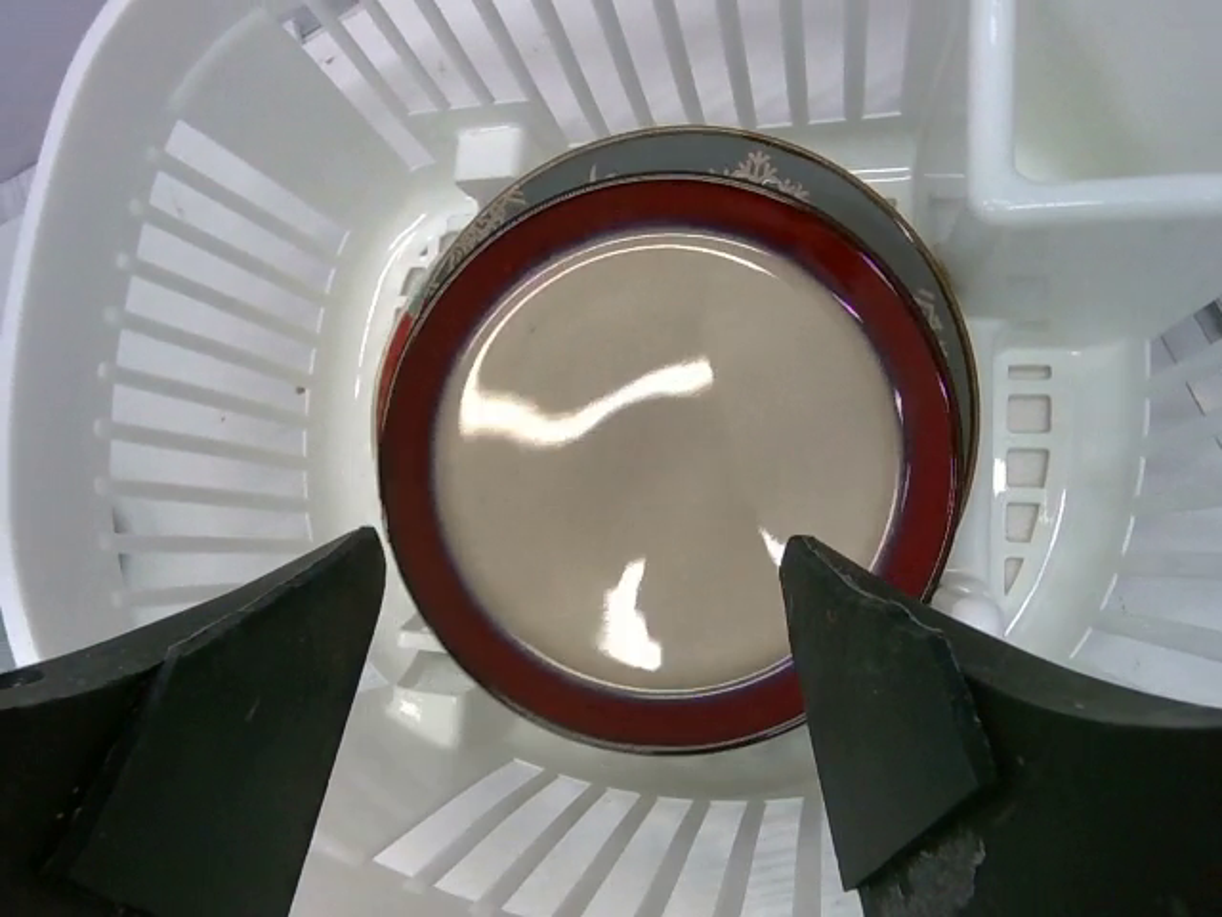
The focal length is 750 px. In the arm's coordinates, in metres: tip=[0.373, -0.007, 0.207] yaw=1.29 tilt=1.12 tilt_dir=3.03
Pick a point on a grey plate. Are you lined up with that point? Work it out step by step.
Grey plate: pixel (869, 191)
Going straight down, the gripper lands at: (699, 583)
Offset right in the picture: about 0.064 m
Offset up in the picture: about 0.130 m
Picture right, in the arm's axes = (cos(yaw), sin(yaw)) = (cos(1.29), sin(1.29)) = (0.277, 0.961)
Picture up, in the arm's axes = (-sin(yaw), cos(yaw)) = (-0.961, 0.277)
Move = offset right * picture right + offset up * picture up = 0.064 * (0.277, 0.961) + 0.130 * (-0.961, 0.277) = (-0.107, 0.098) m
Target = tip + move = (0.373, -0.007) + (-0.107, 0.098) = (0.266, 0.091) m
Distance to move = sqrt((-0.107)^2 + 0.098^2) = 0.145 m
Lined up (within 0.02 m)? 0.145 >= 0.02, so no
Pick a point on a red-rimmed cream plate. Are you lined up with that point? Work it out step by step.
Red-rimmed cream plate: pixel (669, 461)
Going straight down, the gripper lands at: (699, 583)
Offset right in the picture: about -0.009 m
Offset up in the picture: about 0.041 m
Picture right, in the arm's axes = (cos(yaw), sin(yaw)) = (cos(1.29), sin(1.29)) = (0.277, 0.961)
Picture up, in the arm's axes = (-sin(yaw), cos(yaw)) = (-0.961, 0.277)
Move = offset right * picture right + offset up * picture up = -0.009 * (0.277, 0.961) + 0.041 * (-0.961, 0.277) = (-0.042, 0.003) m
Target = tip + move = (0.373, -0.007) + (-0.042, 0.003) = (0.331, -0.004) m
Distance to move = sqrt((-0.042)^2 + 0.003^2) = 0.042 m
Lined up (within 0.02 m)? 0.042 >= 0.02, so no
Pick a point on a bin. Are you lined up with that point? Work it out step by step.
Bin: pixel (212, 287)
Going straight down, the gripper lands at: (699, 583)
Offset right in the picture: about -0.207 m
Offset up in the picture: about 0.127 m
Picture right, in the arm's axes = (cos(yaw), sin(yaw)) = (cos(1.29), sin(1.29)) = (0.277, 0.961)
Picture up, in the arm's axes = (-sin(yaw), cos(yaw)) = (-0.961, 0.277)
Move = offset right * picture right + offset up * picture up = -0.207 * (0.277, 0.961) + 0.127 * (-0.961, 0.277) = (-0.179, -0.164) m
Target = tip + move = (0.373, -0.007) + (-0.179, -0.164) = (0.194, -0.171) m
Distance to move = sqrt((-0.179)^2 + (-0.164)^2) = 0.243 m
Lined up (within 0.02 m)? 0.243 >= 0.02, so no
